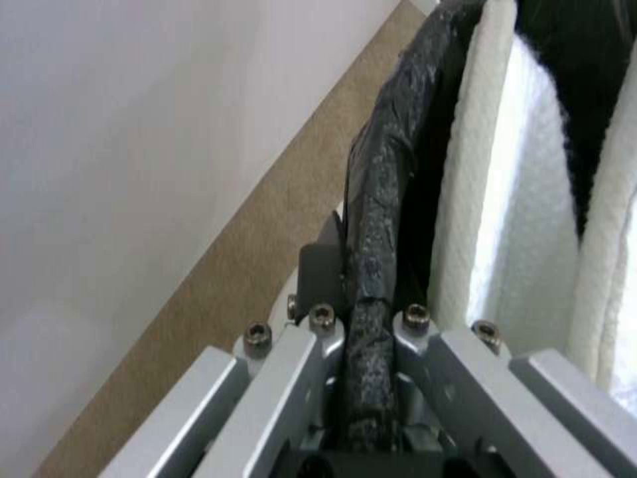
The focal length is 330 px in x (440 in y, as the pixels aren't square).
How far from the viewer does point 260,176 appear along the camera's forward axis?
0.613m

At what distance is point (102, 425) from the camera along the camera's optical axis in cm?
43.9

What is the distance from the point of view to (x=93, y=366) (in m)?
0.431

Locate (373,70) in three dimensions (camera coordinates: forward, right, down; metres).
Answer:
(0.875, 0.151, -0.339)

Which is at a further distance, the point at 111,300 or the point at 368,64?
the point at 368,64

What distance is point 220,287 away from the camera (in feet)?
1.726

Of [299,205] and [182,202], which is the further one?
[299,205]

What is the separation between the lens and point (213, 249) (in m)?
0.545

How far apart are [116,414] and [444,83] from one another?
0.506 metres

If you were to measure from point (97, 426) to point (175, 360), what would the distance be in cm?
11.3

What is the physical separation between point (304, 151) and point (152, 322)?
1.233 ft

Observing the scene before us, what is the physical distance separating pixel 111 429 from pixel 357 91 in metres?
0.716

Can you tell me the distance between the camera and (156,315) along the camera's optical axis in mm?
501

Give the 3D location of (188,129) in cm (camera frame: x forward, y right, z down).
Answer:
(40.2, -15.9, -10.1)

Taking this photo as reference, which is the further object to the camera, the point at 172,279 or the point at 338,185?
the point at 338,185

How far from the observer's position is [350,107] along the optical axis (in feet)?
2.600

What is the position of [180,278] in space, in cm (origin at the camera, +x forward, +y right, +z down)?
(50.9, -21.4, 4.6)

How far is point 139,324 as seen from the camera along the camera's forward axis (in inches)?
18.67

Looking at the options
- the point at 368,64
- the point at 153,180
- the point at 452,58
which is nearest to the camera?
the point at 452,58

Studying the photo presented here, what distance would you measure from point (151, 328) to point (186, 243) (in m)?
0.109

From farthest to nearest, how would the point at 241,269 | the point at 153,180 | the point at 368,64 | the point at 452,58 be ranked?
the point at 368,64 > the point at 241,269 > the point at 153,180 > the point at 452,58

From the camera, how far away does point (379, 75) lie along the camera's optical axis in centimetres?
87.2

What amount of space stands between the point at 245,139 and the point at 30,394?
0.363 meters
